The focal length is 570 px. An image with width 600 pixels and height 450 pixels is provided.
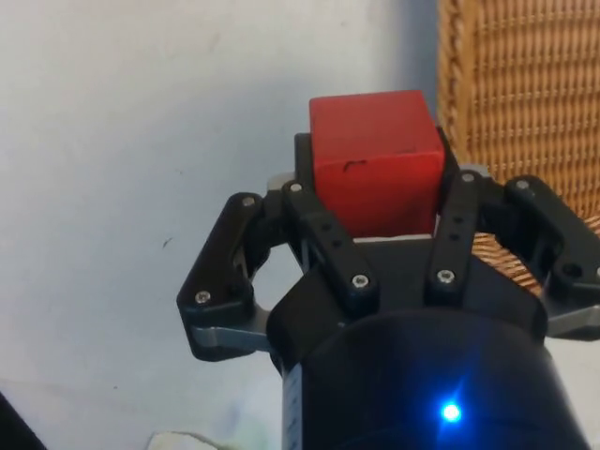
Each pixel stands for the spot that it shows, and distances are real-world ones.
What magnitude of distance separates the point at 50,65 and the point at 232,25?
0.404 ft

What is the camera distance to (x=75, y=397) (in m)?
0.609

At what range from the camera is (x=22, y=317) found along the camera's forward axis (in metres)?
0.528

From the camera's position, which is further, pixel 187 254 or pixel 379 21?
pixel 187 254

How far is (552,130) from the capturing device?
39.2cm

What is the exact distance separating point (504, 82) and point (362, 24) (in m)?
0.100

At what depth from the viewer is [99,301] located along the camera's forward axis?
0.515 metres

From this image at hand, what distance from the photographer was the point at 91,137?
0.407 metres

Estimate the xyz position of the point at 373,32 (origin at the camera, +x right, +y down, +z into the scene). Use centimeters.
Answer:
(4.5, -12.8, 36.1)

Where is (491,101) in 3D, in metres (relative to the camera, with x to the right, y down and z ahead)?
(0.125, -0.088, 0.377)

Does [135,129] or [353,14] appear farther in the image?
[135,129]

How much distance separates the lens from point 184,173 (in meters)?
0.428

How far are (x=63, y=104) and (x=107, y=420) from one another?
38.7 cm

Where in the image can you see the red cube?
(377, 173)

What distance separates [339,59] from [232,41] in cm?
7.0

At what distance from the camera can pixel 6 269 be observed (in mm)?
489

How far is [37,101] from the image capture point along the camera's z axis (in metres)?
0.390

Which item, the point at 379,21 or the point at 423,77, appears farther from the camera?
the point at 423,77
